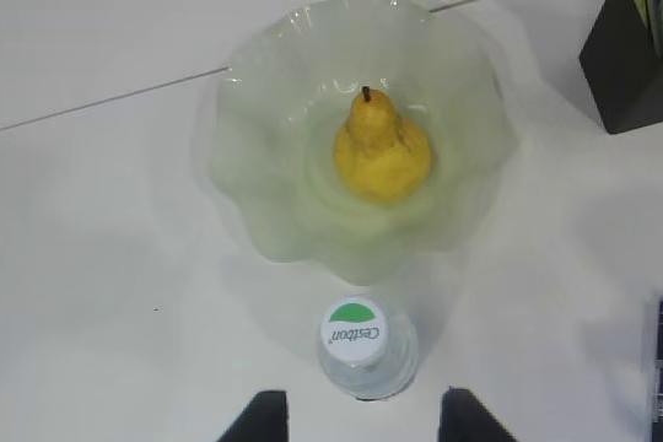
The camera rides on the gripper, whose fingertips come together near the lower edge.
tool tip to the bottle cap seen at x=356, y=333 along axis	148 mm.
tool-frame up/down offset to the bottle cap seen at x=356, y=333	52 mm down.
